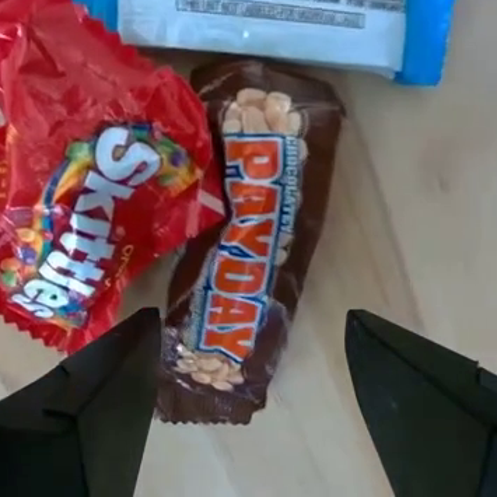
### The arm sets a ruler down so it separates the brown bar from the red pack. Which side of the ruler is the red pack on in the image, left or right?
Left

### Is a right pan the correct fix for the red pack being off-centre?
No

